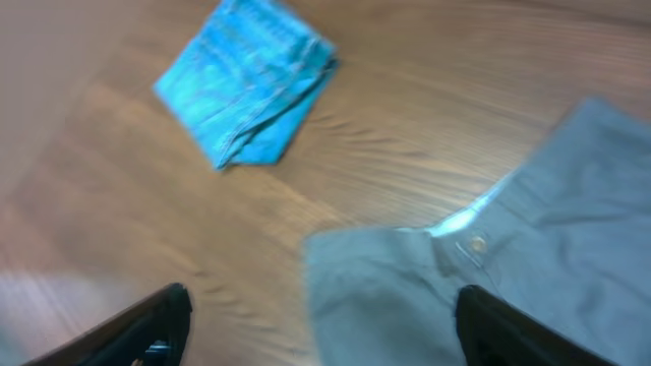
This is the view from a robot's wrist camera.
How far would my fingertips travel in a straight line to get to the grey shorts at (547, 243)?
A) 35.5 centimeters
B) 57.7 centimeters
A)
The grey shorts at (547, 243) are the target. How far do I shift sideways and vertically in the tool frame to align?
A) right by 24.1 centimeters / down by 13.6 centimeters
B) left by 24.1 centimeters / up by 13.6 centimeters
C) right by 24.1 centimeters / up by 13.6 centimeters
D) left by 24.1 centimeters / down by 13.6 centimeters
A)
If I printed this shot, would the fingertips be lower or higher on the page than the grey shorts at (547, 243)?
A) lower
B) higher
A)
